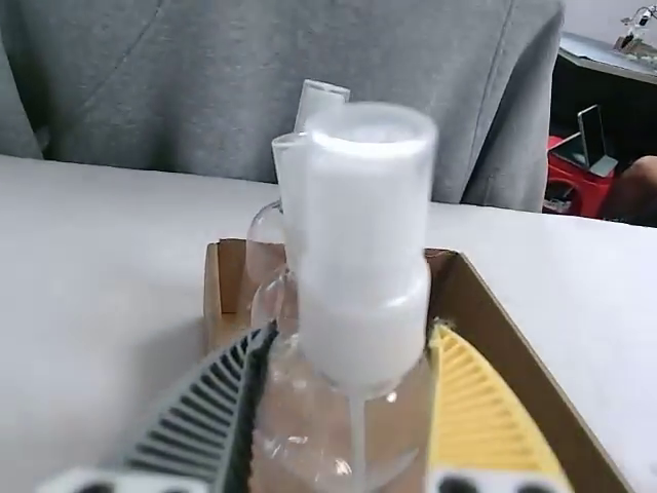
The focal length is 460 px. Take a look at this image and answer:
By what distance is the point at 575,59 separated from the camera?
1.460 m

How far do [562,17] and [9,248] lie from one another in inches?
16.89

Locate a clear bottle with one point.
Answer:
(364,268)

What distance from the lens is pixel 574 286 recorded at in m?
0.372

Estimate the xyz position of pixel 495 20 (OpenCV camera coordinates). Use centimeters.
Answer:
(12.1, -16.7, 34.1)

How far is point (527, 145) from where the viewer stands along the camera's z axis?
1.341ft

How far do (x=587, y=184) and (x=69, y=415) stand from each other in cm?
144.3

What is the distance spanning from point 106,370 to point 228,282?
0.073 meters

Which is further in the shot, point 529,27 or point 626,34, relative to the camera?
point 626,34

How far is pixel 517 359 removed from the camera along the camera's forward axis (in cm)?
23.2

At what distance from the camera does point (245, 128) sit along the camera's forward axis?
35.7 cm

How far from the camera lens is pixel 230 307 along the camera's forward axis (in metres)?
0.265

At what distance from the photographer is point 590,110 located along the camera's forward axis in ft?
4.331

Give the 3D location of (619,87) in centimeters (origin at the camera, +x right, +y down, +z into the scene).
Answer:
(96.8, -53.3, 155.0)

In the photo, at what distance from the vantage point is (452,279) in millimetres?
283

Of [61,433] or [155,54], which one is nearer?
[61,433]

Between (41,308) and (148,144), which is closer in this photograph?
(41,308)

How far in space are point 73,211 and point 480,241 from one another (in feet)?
1.041
